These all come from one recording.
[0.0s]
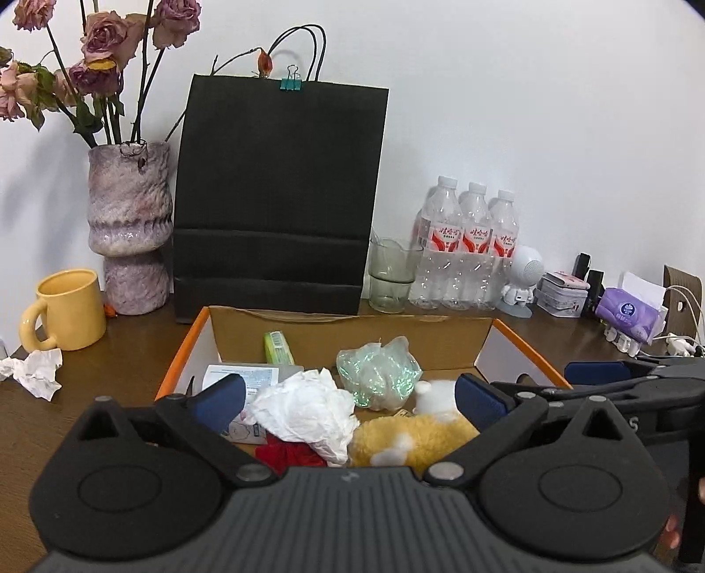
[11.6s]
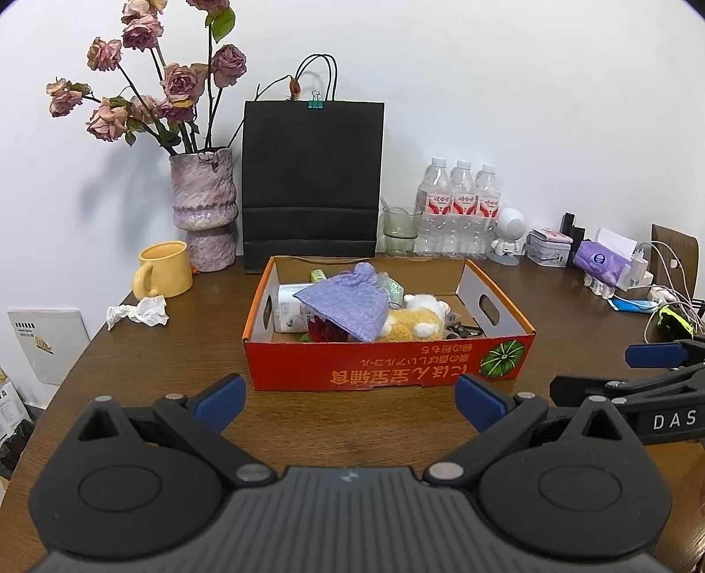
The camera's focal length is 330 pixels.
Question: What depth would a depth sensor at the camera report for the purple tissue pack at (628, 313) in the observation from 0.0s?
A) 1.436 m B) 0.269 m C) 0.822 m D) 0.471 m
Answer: D) 0.471 m

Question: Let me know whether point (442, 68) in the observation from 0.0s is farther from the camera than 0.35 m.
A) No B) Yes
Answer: B) Yes

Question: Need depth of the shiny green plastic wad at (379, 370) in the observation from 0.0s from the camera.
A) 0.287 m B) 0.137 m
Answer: A) 0.287 m

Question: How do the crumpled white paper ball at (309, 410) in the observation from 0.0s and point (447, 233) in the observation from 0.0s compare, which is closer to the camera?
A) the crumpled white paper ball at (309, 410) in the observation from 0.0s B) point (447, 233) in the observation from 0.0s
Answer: A) the crumpled white paper ball at (309, 410) in the observation from 0.0s

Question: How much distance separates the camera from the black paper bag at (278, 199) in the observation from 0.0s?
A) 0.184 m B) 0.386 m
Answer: B) 0.386 m

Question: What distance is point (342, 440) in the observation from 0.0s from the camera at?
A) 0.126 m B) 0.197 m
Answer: B) 0.197 m

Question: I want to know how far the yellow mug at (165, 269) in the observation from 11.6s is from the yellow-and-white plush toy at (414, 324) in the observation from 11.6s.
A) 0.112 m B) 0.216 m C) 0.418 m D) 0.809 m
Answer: C) 0.418 m

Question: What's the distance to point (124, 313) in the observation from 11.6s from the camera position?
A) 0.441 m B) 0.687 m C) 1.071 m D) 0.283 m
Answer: A) 0.441 m

